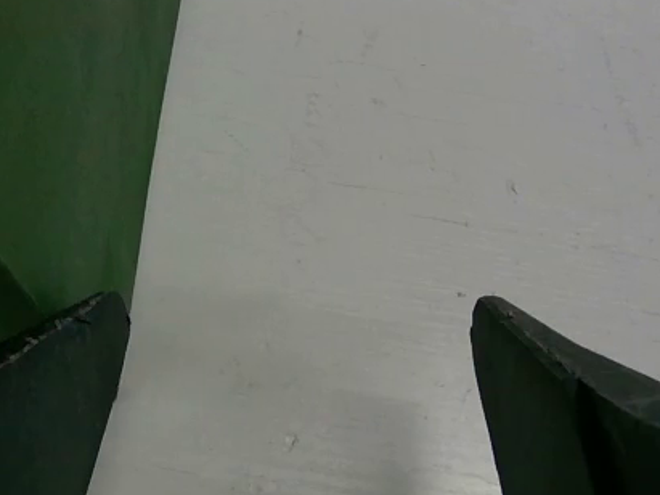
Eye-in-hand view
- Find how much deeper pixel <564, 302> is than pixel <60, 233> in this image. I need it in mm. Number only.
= 80
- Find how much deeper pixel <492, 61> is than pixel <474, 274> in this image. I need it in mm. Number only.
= 57
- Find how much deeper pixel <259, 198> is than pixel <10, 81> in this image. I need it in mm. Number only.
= 119
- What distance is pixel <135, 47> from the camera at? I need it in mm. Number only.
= 203
